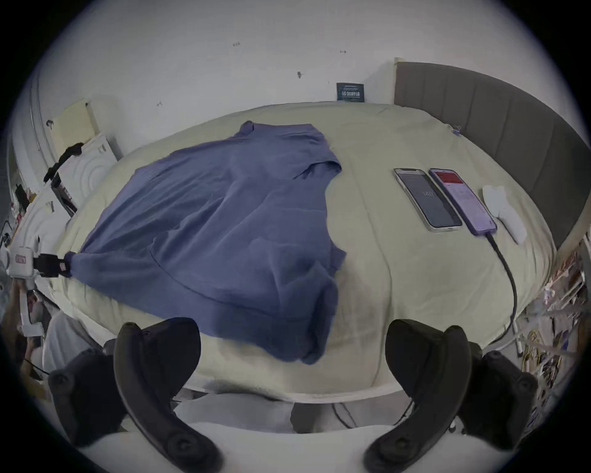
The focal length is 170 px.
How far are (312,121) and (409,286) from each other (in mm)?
509

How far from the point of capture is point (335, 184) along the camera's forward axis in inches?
9.89

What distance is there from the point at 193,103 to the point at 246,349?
4.388 ft

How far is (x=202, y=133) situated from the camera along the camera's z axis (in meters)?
0.569

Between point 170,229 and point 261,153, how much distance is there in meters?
0.224

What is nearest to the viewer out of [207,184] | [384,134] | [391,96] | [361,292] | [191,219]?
[361,292]

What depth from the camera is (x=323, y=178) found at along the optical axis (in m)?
0.261

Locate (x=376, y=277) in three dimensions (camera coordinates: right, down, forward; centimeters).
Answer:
(7.9, 4.0, 15.7)

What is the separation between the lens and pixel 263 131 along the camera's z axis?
15.38 inches

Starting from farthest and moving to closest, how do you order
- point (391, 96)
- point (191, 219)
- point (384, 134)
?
point (391, 96)
point (384, 134)
point (191, 219)

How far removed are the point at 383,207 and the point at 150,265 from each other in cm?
33.1

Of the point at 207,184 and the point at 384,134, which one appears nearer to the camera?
the point at 207,184

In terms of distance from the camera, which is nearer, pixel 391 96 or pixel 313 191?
pixel 313 191

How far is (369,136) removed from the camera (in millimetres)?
356

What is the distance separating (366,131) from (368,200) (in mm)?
281

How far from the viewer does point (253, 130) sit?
0.396 meters

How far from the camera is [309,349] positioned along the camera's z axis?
12.4 centimetres

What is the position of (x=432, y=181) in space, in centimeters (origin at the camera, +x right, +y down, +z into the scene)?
(24.5, -10.0, 24.1)

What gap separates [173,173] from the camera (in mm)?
347

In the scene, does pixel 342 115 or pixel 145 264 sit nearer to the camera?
pixel 145 264

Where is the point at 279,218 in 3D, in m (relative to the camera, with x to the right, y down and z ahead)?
(-0.020, -0.023, 0.211)

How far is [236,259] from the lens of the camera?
18.1 centimetres

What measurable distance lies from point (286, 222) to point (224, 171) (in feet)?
0.634
